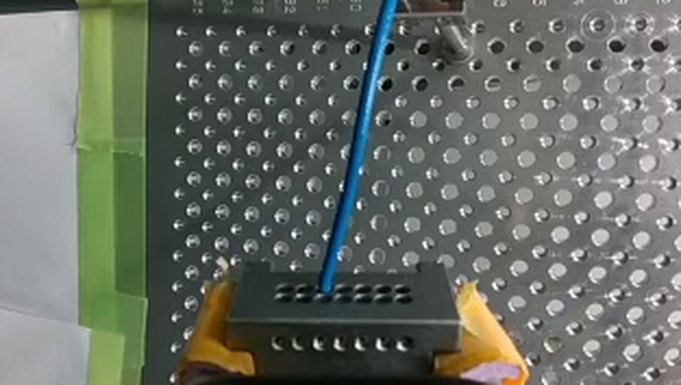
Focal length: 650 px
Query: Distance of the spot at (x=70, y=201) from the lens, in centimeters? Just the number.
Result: 43.6
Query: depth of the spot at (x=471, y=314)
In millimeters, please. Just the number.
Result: 123
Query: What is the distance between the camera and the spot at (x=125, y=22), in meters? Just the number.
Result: 0.418
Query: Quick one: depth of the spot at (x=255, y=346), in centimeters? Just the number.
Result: 11.3
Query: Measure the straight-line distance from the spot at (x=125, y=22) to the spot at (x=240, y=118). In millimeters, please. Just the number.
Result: 99
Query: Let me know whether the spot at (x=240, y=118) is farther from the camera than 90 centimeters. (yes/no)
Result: No
